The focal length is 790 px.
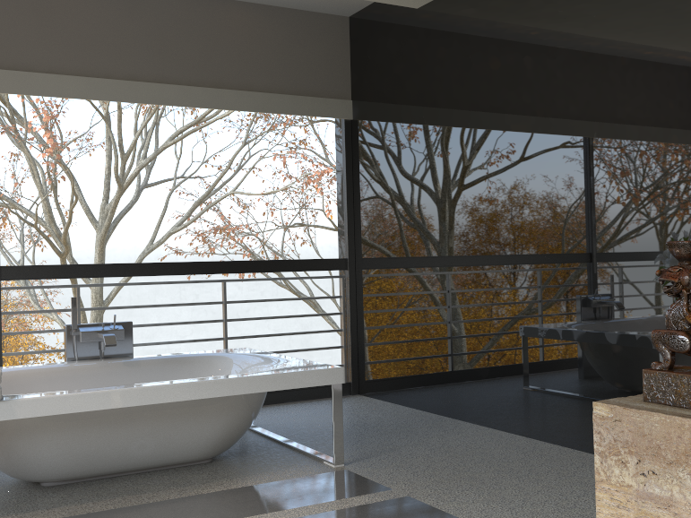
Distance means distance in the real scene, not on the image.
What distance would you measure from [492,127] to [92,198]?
12.4ft

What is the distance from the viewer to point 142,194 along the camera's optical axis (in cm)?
727

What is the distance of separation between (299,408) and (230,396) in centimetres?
183

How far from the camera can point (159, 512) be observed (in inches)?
133

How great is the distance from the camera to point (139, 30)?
549cm

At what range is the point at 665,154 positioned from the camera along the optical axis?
3739mm

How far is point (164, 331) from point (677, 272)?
5.89 m

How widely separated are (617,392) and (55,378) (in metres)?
3.03

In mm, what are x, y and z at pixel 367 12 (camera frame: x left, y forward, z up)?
(-171, 6058, 1876)

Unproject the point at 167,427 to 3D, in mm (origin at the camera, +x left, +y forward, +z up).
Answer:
(871, 3878, -821)

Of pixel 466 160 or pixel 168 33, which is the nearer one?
pixel 466 160

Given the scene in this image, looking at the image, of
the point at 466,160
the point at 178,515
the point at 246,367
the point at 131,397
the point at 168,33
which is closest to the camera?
the point at 178,515

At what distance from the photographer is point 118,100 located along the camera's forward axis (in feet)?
17.7

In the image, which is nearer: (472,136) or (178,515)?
(178,515)

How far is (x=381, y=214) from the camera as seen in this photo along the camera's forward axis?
5.95 metres

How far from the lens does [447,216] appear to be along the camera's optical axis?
5227 mm

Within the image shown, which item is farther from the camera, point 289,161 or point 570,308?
point 289,161

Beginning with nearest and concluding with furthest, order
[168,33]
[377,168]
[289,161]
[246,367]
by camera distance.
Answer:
[246,367], [168,33], [377,168], [289,161]

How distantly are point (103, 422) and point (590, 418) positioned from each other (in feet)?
8.07

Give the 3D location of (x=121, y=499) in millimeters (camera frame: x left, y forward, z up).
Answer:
(1006, 3565, -1081)

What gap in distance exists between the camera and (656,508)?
5.45 feet

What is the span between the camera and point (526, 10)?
4536 millimetres

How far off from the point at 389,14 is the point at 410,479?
3.48 metres
